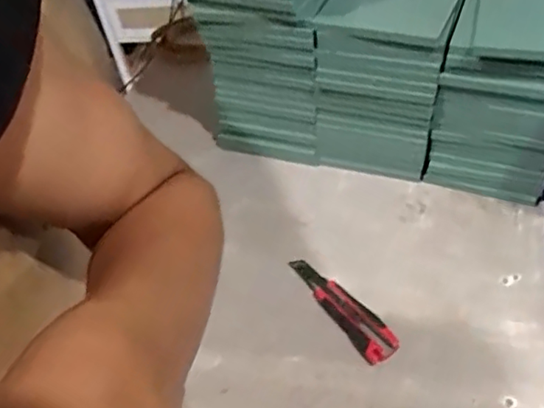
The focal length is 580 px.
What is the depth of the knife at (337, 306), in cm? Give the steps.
Edge pixels: (302, 260), (386, 360)
Actual size across the view ~ 15.2 cm
Size in pixels = sqrt((386 - 302)**2 + (360 - 260)**2) = 131 px
Depth = focal length * actual size / size in pixels = 580 * 15.2 / 131 = 67.3 cm
